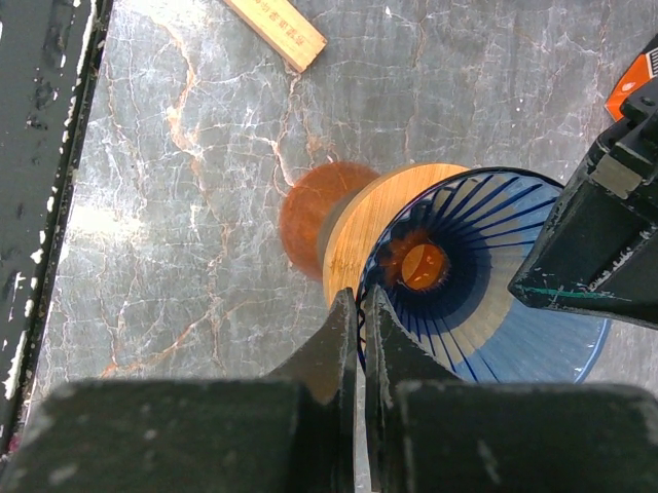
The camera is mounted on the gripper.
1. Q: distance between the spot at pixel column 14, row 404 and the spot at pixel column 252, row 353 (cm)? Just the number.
15.0
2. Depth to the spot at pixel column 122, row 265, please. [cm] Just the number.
30.0
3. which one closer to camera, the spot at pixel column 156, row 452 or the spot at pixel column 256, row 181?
spot at pixel column 156, row 452
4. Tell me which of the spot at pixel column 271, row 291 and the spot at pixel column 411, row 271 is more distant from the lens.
spot at pixel column 271, row 291
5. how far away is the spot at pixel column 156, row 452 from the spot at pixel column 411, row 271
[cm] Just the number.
19.3
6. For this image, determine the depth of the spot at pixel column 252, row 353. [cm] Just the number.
33.7
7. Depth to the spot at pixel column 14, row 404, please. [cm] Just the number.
30.1
